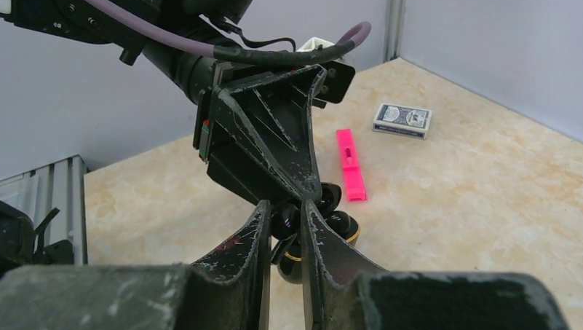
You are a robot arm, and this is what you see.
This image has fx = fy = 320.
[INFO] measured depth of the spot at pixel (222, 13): 24.4cm
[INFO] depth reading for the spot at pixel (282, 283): 35.8cm
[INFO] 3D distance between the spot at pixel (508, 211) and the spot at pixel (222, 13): 40.6cm
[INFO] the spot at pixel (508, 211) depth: 39.6cm
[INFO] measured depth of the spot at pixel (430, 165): 47.2cm
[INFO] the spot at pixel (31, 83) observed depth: 48.7cm
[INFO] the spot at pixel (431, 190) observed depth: 43.4cm
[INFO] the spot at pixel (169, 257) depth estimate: 40.0cm
